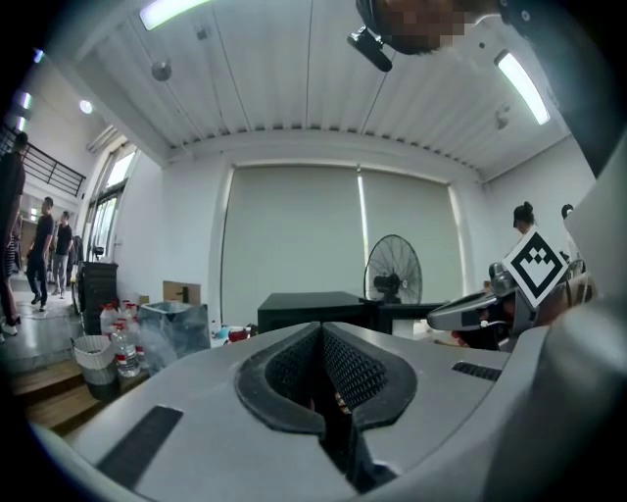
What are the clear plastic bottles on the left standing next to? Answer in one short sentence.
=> They are standing next to a white waste basket.
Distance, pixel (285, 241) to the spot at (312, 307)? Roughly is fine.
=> 133 cm or so.
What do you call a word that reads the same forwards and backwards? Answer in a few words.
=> A palindrome
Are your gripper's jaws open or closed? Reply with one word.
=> Open
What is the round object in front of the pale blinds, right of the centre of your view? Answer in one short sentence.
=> It is an electric fan.
